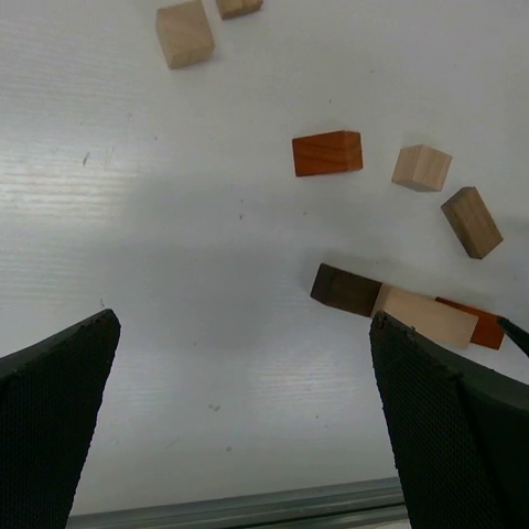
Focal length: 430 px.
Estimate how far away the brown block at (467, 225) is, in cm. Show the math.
Real span ≈ 3.2 cm
Endpoints: (455, 233), (488, 213)
Apparent span = √((488 - 455)² + (233 - 213)²) = 39 px
Depth = focal length · real span / apparent span = 430 · 3.2 / 39 = 35.3 cm
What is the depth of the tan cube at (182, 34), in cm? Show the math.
Real span ≈ 3.3 cm
Endpoints: (160, 41), (209, 27)
Apparent span = √((209 - 160)² + (41 - 27)²) = 51 px
Depth = focal length · real span / apparent span = 430 · 3.3 / 51 = 27.8 cm
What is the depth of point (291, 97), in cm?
32.8
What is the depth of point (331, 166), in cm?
32.3
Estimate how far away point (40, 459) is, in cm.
10.0
